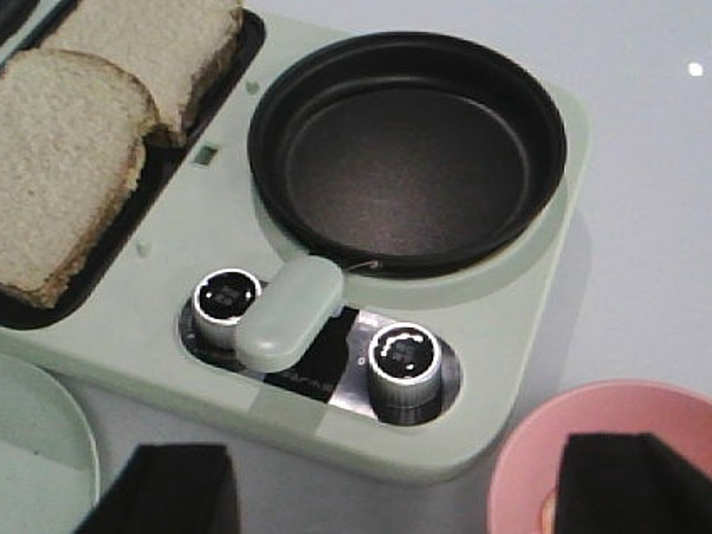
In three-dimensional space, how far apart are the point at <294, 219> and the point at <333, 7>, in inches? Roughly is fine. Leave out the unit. 11
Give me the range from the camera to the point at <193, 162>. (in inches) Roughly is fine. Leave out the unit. 18
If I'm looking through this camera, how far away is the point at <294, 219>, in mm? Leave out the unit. 402
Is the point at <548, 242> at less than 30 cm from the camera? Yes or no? no
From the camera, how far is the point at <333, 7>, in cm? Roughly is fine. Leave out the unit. 62
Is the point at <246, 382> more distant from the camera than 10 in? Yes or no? yes
